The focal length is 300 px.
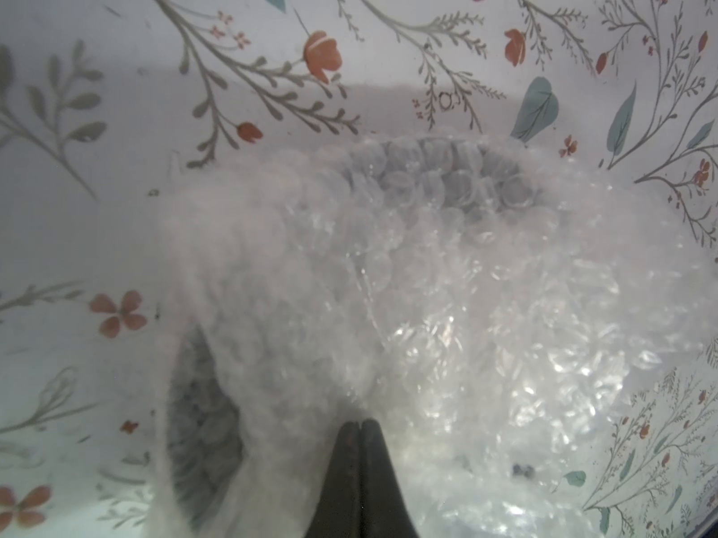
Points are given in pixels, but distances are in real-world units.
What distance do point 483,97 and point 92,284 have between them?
0.133 m

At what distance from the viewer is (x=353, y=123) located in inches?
3.70

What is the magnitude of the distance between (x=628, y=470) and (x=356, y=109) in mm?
323

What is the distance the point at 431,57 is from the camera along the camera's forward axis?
0.323 feet

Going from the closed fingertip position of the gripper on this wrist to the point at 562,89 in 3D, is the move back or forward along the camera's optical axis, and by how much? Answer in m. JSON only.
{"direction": "forward", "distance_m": 0.024}

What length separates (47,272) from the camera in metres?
0.076

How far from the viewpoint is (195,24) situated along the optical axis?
76 millimetres

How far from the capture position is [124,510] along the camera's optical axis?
93 mm

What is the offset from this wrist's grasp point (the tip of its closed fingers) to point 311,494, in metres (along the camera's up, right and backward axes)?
(-0.017, -0.019, -0.001)

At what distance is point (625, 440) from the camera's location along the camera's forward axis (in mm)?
221

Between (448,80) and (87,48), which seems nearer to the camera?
(87,48)

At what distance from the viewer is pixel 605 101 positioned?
0.129m

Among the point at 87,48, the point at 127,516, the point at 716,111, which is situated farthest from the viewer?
the point at 716,111

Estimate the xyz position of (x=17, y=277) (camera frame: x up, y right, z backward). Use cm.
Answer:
(-0.2, -8.1, -7.4)

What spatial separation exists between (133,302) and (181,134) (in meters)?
0.044

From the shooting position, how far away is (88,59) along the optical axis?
71 mm

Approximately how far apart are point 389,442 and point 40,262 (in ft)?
0.347

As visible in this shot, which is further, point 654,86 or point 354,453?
point 654,86

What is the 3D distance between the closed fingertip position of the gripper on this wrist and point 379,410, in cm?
0.8

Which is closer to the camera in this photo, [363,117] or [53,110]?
[53,110]

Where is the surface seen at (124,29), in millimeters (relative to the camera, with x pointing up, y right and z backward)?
(53, -55, -72)

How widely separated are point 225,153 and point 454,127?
0.249ft

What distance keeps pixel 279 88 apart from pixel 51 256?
6.9cm

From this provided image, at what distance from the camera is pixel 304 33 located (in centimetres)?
8.5

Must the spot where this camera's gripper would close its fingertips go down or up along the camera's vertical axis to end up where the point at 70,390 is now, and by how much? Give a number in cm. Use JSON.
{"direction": "up", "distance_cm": 2.0}

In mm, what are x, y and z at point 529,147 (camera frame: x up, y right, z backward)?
(46, 68, -117)

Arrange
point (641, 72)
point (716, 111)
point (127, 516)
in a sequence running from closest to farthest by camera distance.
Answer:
1. point (127, 516)
2. point (641, 72)
3. point (716, 111)
